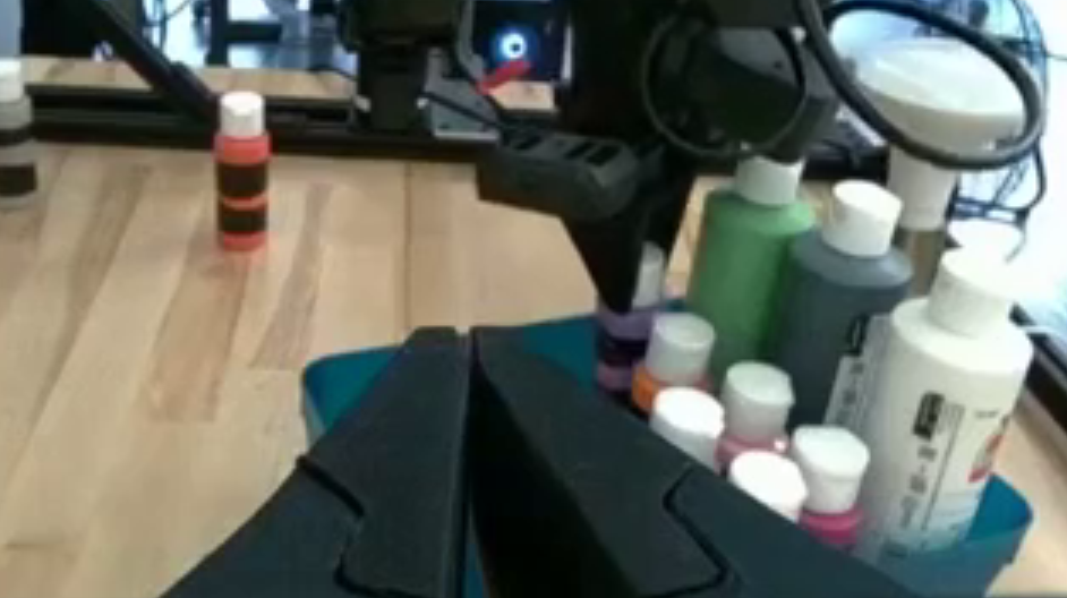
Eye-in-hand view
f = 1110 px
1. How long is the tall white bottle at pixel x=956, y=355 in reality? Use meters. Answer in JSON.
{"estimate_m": 0.114}
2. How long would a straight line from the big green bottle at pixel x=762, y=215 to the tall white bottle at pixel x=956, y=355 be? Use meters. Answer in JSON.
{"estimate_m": 0.108}
